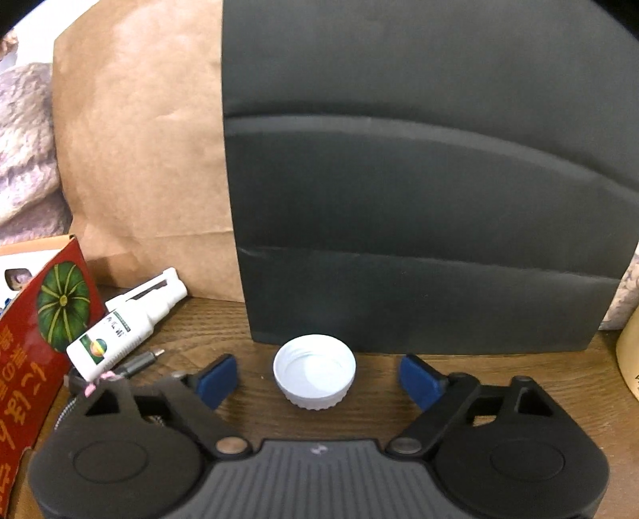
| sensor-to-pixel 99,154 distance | 6 inches. |
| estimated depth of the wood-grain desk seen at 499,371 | 6 inches. |
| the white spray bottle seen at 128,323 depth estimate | 6 inches. |
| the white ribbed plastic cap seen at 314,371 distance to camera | 6 inches. |
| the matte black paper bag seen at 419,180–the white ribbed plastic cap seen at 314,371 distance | 4 inches. |
